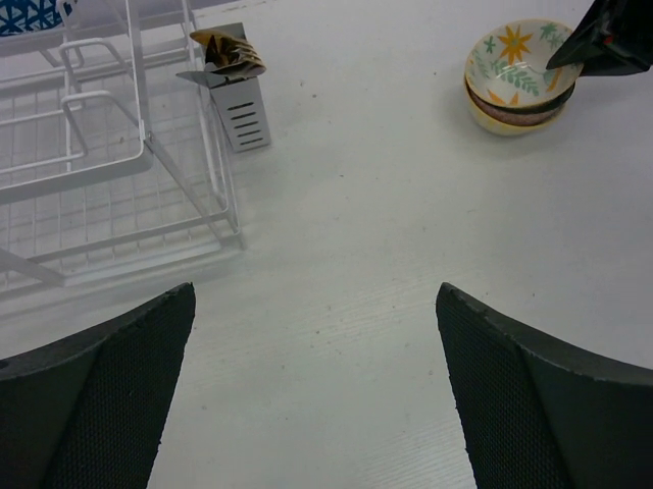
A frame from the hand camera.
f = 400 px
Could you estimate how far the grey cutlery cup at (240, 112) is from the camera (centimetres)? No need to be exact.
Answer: roughly 42 centimetres
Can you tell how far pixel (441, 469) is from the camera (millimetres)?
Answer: roughly 373 millimetres
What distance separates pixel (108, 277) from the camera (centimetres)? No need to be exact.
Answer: roughly 44 centimetres
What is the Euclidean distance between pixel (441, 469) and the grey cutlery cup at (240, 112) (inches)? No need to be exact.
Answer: roughly 16 inches
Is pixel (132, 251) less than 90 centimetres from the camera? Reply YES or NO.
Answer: YES
